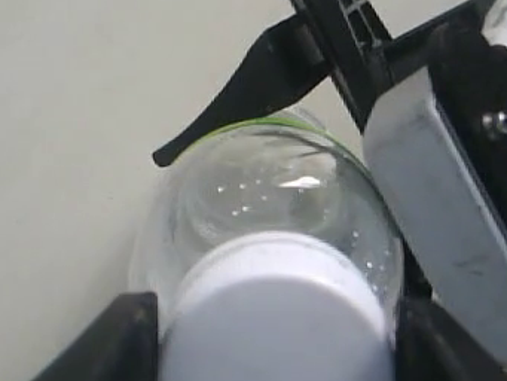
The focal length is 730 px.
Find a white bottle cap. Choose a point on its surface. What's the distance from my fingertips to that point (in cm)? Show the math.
Where the fingertips would meet: pixel (287, 351), depth: about 12.0 cm
White bottle cap: pixel (265, 319), depth: about 10.8 cm
Forward = object depth - fingertip depth = 10.8 - 12.0 = -1.2 cm
Right of the fingertips: about -0.3 cm
Down from the fingertips: about -0.8 cm
Straight-line distance = sqrt(forward^2 + right^2 + down^2) = sqrt((-1.2)^2 + (-0.3)^2 + (-0.8)^2) = 1.5 cm
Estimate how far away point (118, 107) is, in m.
0.354
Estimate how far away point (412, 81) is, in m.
0.169
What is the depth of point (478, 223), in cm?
16.2
